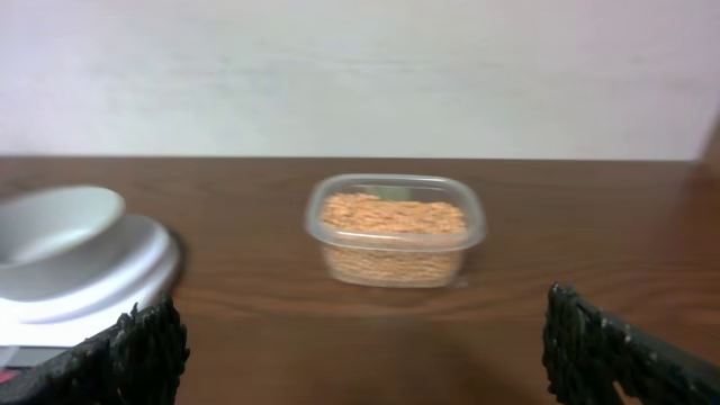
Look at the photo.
**How far to the side of the end effector does the scale at pixel (46, 325) lie?
A) left by 24 centimeters B) right by 24 centimeters**
A)

**How far to the side of the end effector does the bowl at pixel (61, 224) lie?
A) left by 29 centimeters B) right by 29 centimeters**
A)

**If the hand keeps moving straight where it points, how far until the fingertips are level with the bowl at pixel (61, 224)?
A) 14 centimeters B) 38 centimeters C) 61 centimeters D) 23 centimeters**
D)

**Estimate how far from the lens the scale at pixel (46, 325) is.
A) 28 centimeters B) 100 centimeters C) 66 centimeters D) 43 centimeters**
A)

